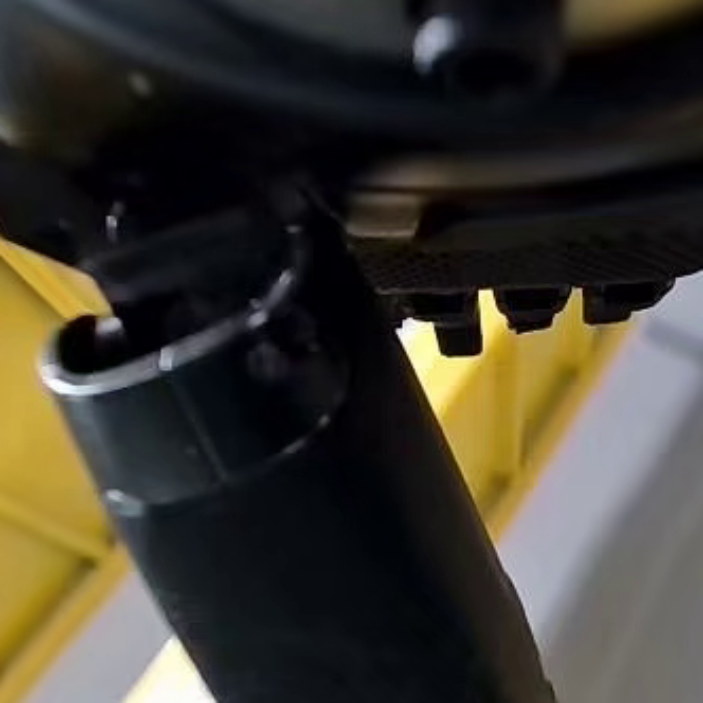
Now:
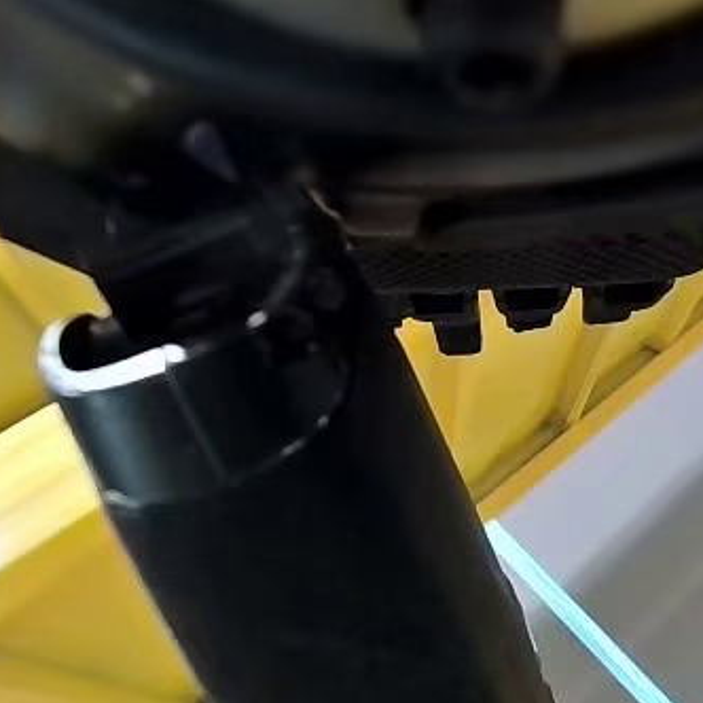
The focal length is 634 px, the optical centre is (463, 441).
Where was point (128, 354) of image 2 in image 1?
on the gripper
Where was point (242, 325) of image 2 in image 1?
on the gripper
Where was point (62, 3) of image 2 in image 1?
on the gripper
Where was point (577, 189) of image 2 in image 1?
on the gripper
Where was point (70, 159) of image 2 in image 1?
on the gripper
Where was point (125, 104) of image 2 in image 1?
on the gripper
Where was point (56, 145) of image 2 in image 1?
on the gripper
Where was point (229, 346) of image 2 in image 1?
on the gripper
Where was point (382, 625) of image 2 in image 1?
on the gripper
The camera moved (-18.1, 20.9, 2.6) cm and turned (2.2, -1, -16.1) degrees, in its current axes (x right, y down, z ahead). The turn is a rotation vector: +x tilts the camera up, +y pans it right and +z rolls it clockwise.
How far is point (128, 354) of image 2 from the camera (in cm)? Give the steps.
Same point in image 1: it moves with the camera, so can't triangulate
Estimated depth ≈ 5.7 cm
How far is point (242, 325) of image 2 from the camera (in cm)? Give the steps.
Same point in image 1: it moves with the camera, so can't triangulate
Estimated depth ≈ 5.5 cm
